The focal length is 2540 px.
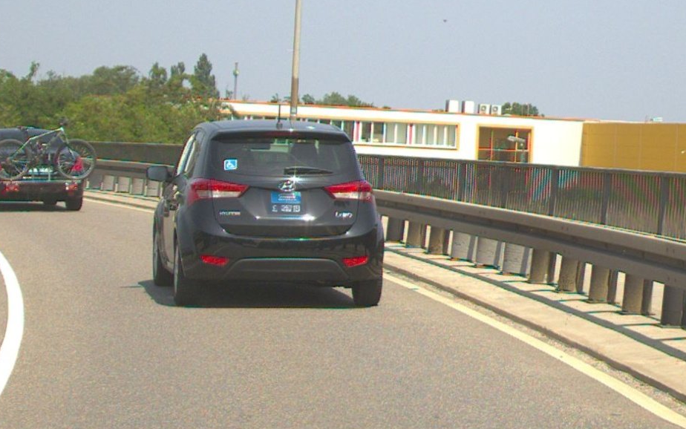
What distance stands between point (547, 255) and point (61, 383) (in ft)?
34.5

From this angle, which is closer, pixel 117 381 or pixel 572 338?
pixel 117 381

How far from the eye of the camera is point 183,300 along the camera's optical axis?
22086 millimetres

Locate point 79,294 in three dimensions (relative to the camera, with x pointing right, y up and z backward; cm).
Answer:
(-234, -70, -2283)

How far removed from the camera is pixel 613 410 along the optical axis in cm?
1357

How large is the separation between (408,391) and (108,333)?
474 cm

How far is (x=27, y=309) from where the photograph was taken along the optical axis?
68.7 ft

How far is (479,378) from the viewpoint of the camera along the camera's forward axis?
50.4 feet

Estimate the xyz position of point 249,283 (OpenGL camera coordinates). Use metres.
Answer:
(-0.77, -0.57, -21.20)

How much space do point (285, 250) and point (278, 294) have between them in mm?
2381

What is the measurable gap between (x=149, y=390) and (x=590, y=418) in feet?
9.31

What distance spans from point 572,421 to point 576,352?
4046 millimetres

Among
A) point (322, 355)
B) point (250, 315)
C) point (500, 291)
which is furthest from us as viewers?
point (500, 291)

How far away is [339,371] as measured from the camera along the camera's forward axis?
15.7 m

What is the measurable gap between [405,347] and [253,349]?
108 cm

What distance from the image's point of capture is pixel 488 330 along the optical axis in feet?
62.2

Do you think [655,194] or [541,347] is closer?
[541,347]

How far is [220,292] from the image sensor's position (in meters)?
20.9

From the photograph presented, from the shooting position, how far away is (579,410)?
13.7 m

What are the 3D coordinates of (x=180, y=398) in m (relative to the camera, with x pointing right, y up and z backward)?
(-0.89, -1.01, -14.17)

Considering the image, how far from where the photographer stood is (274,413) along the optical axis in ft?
43.7

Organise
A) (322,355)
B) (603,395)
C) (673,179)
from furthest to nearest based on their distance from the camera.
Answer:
1. (673,179)
2. (322,355)
3. (603,395)

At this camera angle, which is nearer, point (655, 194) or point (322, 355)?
point (322, 355)
